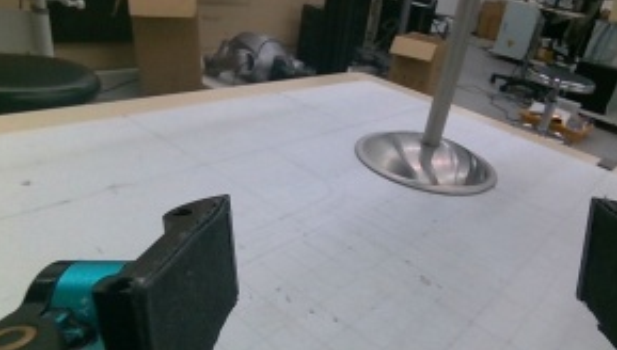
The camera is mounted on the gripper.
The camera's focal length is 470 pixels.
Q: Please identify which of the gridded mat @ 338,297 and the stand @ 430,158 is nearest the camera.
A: the gridded mat
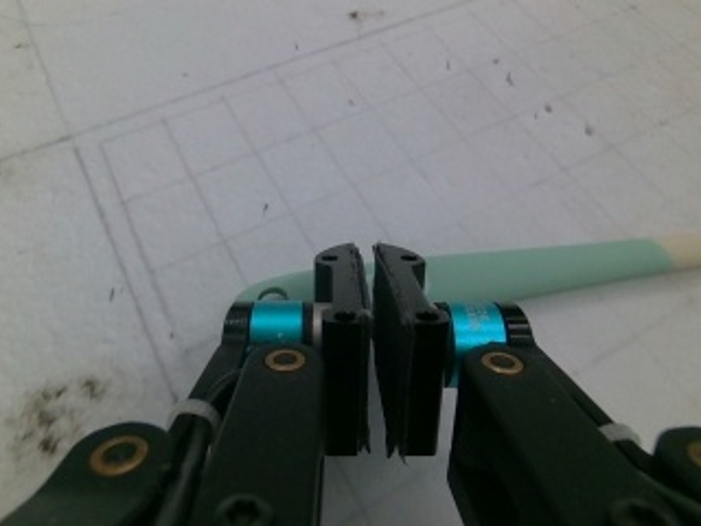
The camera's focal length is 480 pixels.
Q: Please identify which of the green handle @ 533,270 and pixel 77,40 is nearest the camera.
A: the green handle @ 533,270
